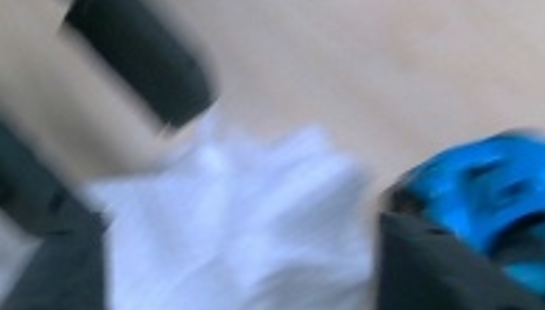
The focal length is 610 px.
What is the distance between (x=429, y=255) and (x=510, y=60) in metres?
0.145

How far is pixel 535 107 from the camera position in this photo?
0.199 m

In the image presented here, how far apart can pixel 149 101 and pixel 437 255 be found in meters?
0.093

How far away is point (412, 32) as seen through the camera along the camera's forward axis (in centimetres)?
22.2

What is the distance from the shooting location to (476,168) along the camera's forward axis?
0.160 m

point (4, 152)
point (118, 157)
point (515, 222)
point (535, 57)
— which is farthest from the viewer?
point (535, 57)

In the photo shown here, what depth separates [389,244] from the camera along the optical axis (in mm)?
94

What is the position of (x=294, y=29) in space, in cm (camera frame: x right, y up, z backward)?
(0.7, 4.4, -22.5)

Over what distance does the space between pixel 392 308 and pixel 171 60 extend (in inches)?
3.24

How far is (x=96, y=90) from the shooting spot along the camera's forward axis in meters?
0.209

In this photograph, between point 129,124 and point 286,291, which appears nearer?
point 286,291

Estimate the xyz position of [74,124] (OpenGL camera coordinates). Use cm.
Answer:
(-6.7, 1.0, -20.0)

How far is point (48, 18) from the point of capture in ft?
0.767

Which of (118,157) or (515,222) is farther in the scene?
(118,157)

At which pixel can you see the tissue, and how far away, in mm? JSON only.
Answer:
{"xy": [227, 255], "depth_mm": 127}

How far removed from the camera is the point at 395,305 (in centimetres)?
9.1

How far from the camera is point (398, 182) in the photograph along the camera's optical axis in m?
0.169
